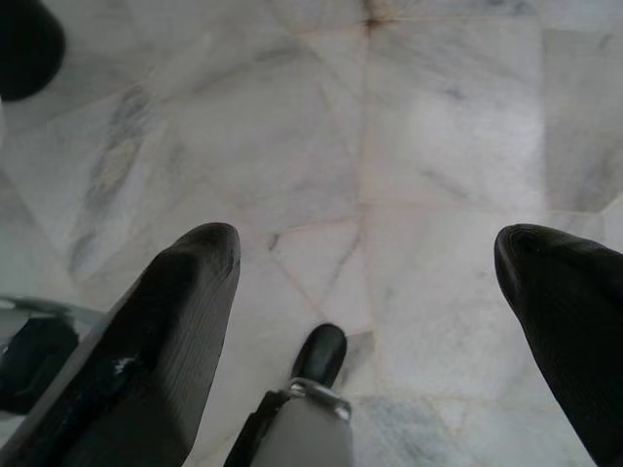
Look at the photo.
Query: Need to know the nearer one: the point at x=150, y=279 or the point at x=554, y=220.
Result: the point at x=150, y=279
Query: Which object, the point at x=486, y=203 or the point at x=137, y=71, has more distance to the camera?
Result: the point at x=137, y=71
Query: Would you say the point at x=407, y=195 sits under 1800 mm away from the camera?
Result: yes
